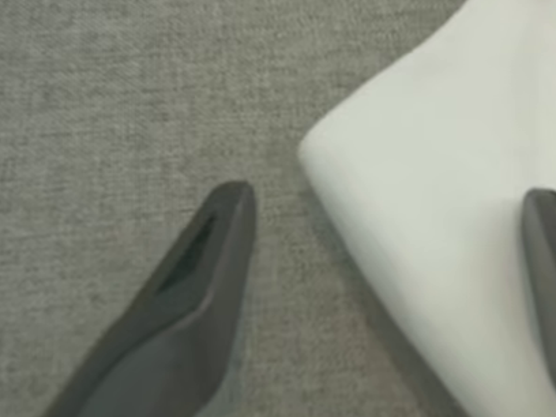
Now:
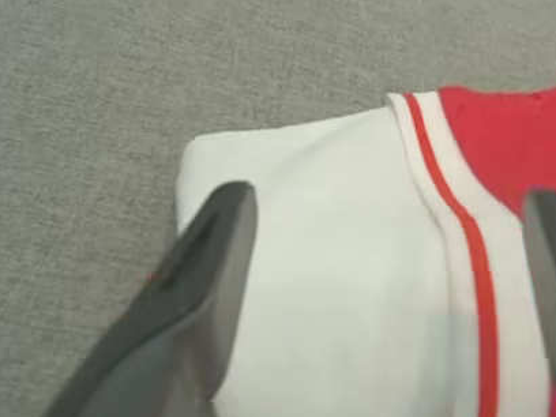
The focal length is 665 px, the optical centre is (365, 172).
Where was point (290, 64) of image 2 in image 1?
out of view
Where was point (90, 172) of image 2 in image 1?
out of view
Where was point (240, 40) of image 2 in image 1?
out of view
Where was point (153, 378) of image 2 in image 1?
on the gripper
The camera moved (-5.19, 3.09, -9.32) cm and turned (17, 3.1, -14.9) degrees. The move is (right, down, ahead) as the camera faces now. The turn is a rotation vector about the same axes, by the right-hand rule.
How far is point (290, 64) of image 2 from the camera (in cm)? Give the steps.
Match in image 1: out of view, so can't triangulate
Depth by eye ≈ 21.6 cm
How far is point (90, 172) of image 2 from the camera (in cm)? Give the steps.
Match in image 1: out of view, so can't triangulate
Depth by eye ≈ 17.0 cm
